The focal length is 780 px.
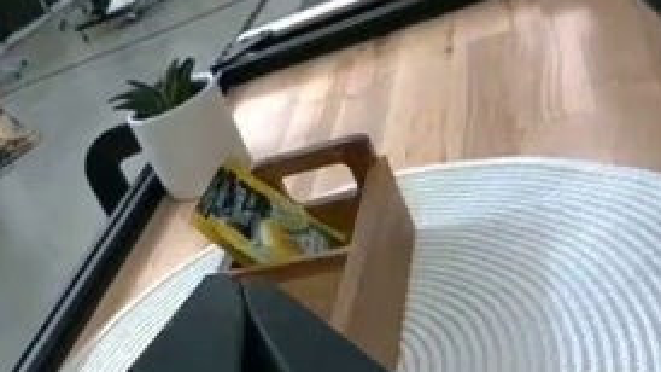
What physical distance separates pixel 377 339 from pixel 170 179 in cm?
30.7

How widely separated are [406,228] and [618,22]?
0.250 m

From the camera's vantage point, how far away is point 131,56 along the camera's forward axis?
14.525 ft

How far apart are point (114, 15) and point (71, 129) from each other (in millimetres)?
1360

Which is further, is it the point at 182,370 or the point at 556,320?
the point at 556,320

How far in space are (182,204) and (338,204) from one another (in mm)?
205

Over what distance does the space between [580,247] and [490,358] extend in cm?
7.9

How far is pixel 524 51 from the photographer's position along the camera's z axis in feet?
2.077

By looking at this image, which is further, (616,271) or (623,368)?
(616,271)

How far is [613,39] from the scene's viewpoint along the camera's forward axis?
0.570 m

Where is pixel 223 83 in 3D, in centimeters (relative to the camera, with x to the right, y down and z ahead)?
(-11.8, -11.0, 83.4)

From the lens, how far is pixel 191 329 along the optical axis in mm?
84

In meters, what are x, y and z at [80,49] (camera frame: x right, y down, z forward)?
(-1.664, -0.912, 5.000)

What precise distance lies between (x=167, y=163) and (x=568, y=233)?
1.018ft

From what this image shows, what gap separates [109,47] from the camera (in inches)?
185.94

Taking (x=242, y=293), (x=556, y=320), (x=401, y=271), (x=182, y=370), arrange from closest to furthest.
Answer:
1. (x=182, y=370)
2. (x=242, y=293)
3. (x=556, y=320)
4. (x=401, y=271)

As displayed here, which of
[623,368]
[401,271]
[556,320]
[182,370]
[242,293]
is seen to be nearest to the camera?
[182,370]

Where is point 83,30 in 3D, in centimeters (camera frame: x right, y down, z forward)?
(-167.4, -105.8, 508.2)

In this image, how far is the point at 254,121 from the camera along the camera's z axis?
716 mm

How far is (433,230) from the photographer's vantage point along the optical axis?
462 millimetres

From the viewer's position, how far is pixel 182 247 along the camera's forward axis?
564mm

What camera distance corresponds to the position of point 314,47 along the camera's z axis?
807 mm
